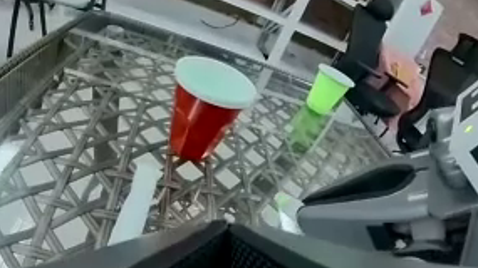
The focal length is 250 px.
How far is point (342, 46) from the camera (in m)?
2.383
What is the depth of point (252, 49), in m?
2.556
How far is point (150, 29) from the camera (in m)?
0.503
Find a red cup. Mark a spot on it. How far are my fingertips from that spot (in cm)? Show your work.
Where the fingertips would meet: pixel (240, 216), depth: about 11.0 cm
Red cup: pixel (205, 111), depth: about 20.6 cm
Forward = object depth - fingertip depth = 20.6 - 11.0 = 9.6 cm
Right of the fingertips: about -2.2 cm
Down from the fingertips: about -4.4 cm
Straight-line distance = sqrt(forward^2 + right^2 + down^2) = sqrt(9.6^2 + (-2.2)^2 + (-4.4)^2) = 10.8 cm
